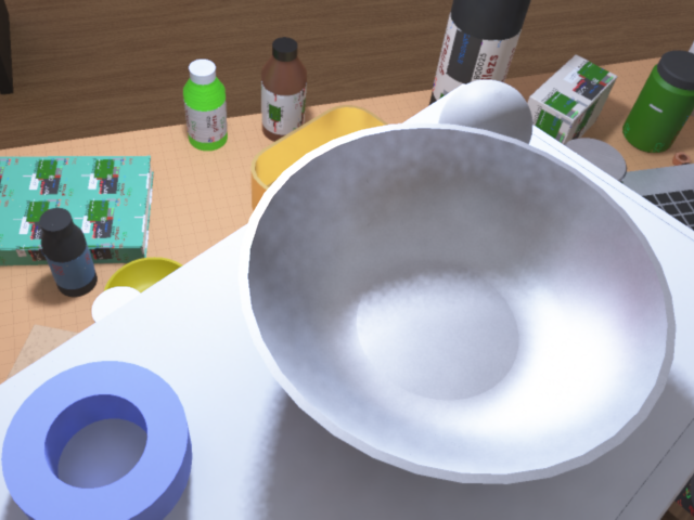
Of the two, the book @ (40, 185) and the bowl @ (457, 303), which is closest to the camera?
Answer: bowl
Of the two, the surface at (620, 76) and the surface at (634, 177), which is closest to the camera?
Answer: surface at (634, 177)
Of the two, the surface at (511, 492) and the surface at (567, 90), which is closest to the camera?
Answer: surface at (511, 492)
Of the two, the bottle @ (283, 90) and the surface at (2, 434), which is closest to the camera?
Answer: surface at (2, 434)
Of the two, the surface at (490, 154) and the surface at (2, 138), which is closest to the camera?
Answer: surface at (490, 154)
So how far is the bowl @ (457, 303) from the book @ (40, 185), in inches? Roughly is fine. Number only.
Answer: 26
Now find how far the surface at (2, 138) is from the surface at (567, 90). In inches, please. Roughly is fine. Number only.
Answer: 70
